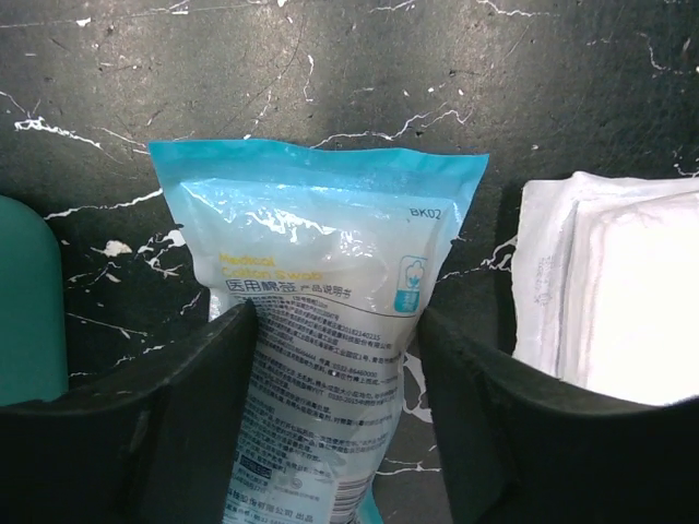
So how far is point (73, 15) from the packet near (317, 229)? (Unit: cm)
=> 9.6 centimeters
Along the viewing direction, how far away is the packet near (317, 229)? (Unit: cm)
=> 11.9 centimeters
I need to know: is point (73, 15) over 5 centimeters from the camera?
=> yes
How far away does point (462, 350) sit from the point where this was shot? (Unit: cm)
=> 10.4 centimeters
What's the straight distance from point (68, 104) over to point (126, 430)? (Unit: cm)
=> 11.3 centimeters
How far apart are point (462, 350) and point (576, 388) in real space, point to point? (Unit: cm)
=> 2.8 centimeters
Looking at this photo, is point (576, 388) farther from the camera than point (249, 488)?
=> no
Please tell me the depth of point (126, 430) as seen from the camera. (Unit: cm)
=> 6.5 centimeters
